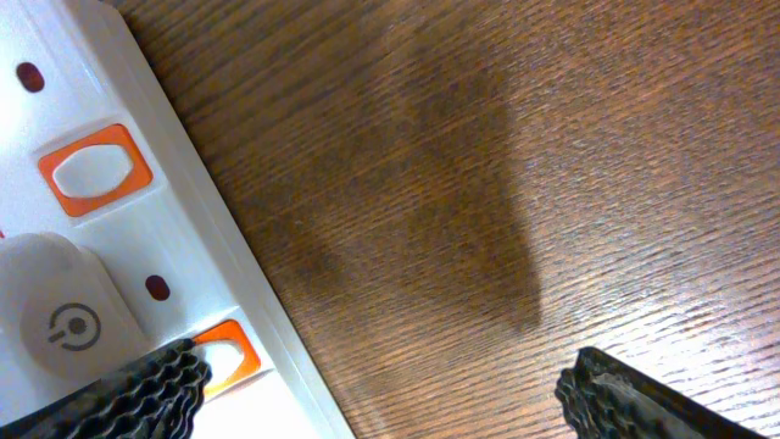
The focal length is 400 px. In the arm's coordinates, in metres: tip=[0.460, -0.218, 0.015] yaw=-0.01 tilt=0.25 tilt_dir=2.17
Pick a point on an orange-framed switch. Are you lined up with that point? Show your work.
Orange-framed switch: at (226, 351)
Going straight down, the gripper lands at: (397, 319)
Offset right in the picture: about -0.041 m
Offset up in the picture: about 0.000 m
Picture right, in the arm's axes = (cos(yaw), sin(yaw)) = (cos(-0.01), sin(-0.01)) = (1.000, -0.010)
Picture up, in the arm's axes = (-sin(yaw), cos(yaw)) = (0.010, 1.000)
Move = offset right * picture right + offset up * picture up = -0.041 * (1.000, -0.010) + 0.000 * (0.010, 1.000) = (-0.041, 0.000) m
Target = tip + move = (0.460, -0.218) + (-0.041, 0.000) = (0.419, -0.218) m
Distance to move = sqrt((-0.041)^2 + 0.000^2) = 0.041 m
Lined up (within 0.02 m)? 0.041 >= 0.02, so no
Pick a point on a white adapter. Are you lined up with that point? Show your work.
White adapter: at (61, 320)
Going straight down, the gripper lands at: (397, 319)
Offset right in the picture: about -0.058 m
Offset up in the picture: about 0.019 m
Picture right, in the arm's axes = (cos(yaw), sin(yaw)) = (cos(-0.01), sin(-0.01)) = (1.000, -0.010)
Picture up, in the arm's axes = (-sin(yaw), cos(yaw)) = (0.010, 1.000)
Move = offset right * picture right + offset up * picture up = -0.058 * (1.000, -0.010) + 0.019 * (0.010, 1.000) = (-0.058, 0.020) m
Target = tip + move = (0.460, -0.218) + (-0.058, 0.020) = (0.402, -0.198) m
Distance to move = sqrt((-0.058)^2 + 0.020^2) = 0.061 m
Lined up (within 0.02 m)? 0.061 >= 0.02, so no
